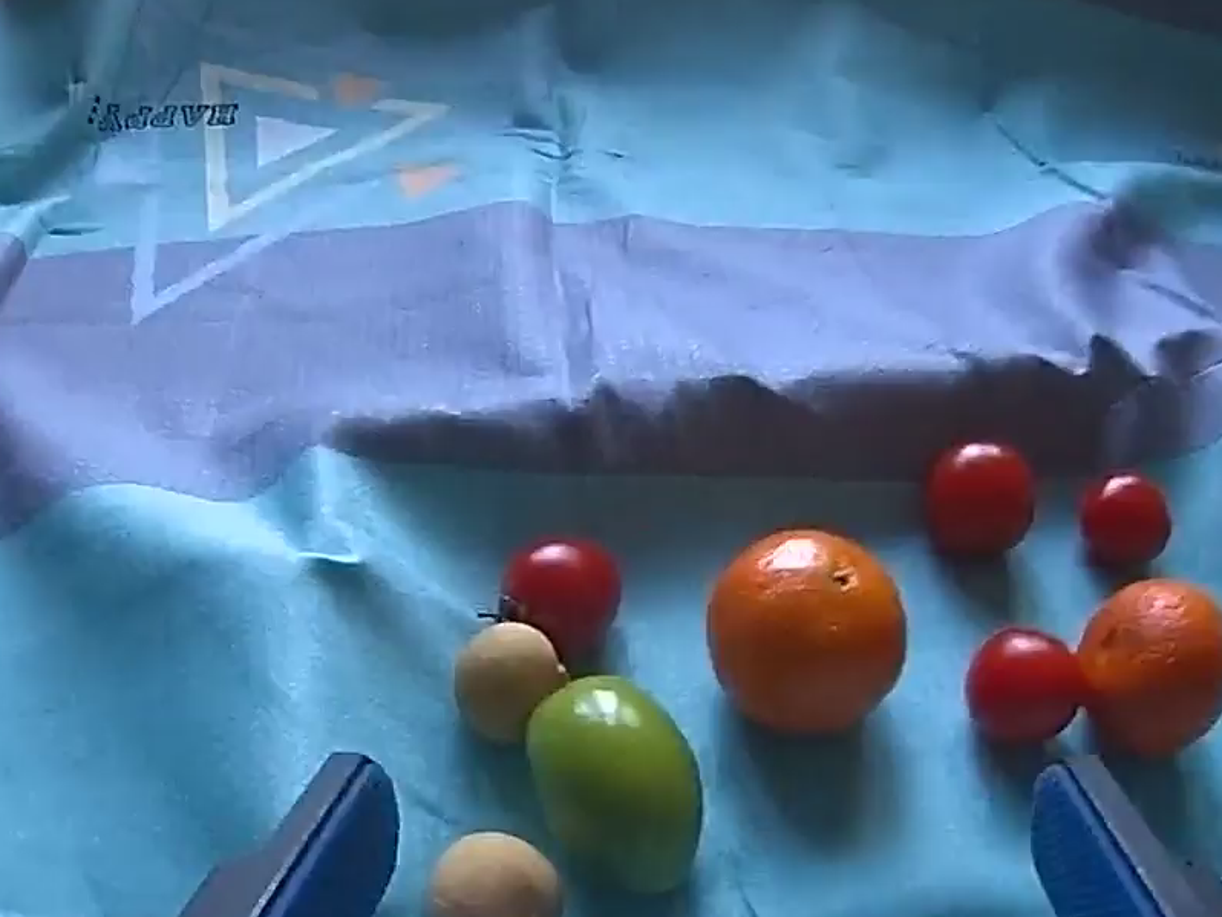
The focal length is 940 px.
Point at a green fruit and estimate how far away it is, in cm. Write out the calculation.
Location: (610, 758)
Endpoints: (584, 679), (655, 892)
Size in pixels = sqrt((655 - 584)^2 + (892 - 679)^2) = 225 px
Real size ≈ 4.5 cm
Distance from the camera = focal length * real size / size in pixels = 940 * 4.5 / 225 = 18.8 cm
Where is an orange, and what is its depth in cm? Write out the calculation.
Location: (804, 613)
Endpoints: (807, 530), (807, 734)
Size in pixels = 734 - 530 = 204 px
Real size ≈ 4.4 cm
Distance from the camera = focal length * real size / size in pixels = 940 * 4.4 / 204 = 20.3 cm
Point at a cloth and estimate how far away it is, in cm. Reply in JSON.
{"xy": [388, 164], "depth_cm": 37.8}
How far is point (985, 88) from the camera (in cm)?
49.4
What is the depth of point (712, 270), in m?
0.337
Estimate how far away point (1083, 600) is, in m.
0.254
